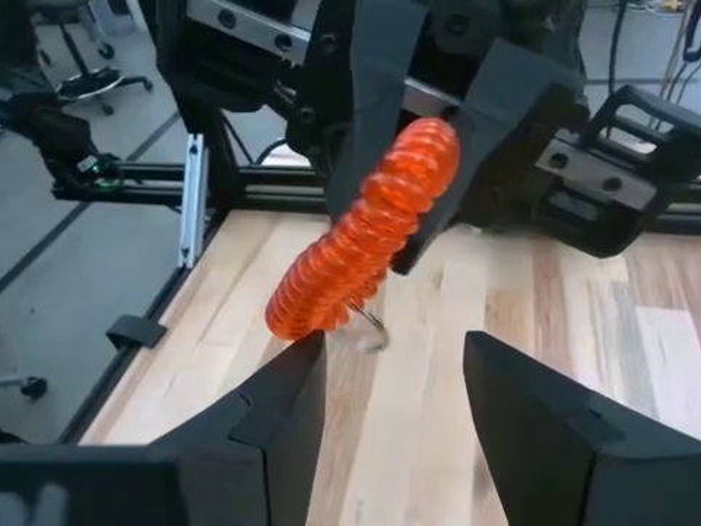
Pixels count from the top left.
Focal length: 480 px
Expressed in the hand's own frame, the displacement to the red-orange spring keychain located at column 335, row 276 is 1.3 cm left, 2.2 cm up and 1.2 cm back.
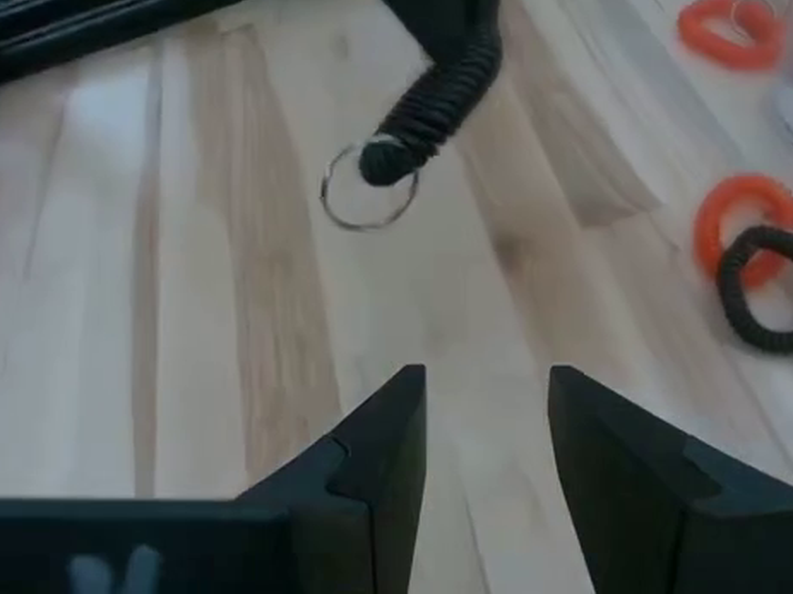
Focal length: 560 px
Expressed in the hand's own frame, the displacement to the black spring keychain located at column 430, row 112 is 1.2 cm left, 4.8 cm up and 4.7 cm forward.
